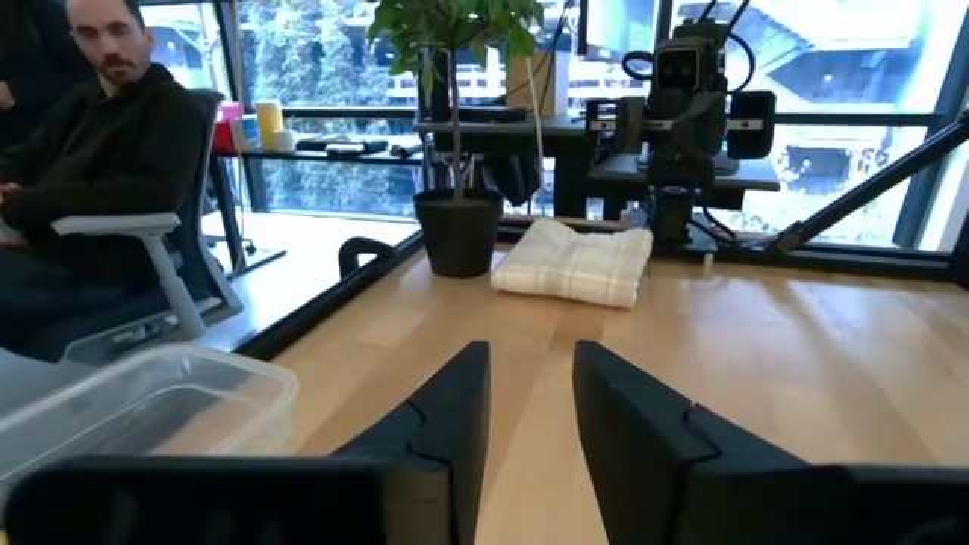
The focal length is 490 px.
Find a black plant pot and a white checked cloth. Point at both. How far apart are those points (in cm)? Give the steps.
Black plant pot: pixel (458, 233), depth ~ 61.3 cm
White checked cloth: pixel (576, 262), depth ~ 57.8 cm
Difference in the image plane ~ 14.6 cm
Depth difference = 61.3 - 57.8 = 3.5 cm
Total distance = sqrt(difference in the image plane**2 + depth difference**2) = sqrt(14.6**2 + 3.5**2) = 15.0 cm
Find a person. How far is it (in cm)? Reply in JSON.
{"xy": [123, 138], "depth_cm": 134.9}
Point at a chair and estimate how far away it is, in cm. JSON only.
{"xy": [153, 258], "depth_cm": 127.0}
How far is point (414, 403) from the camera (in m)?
0.07
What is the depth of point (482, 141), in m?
1.08
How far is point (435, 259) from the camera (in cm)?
64.4
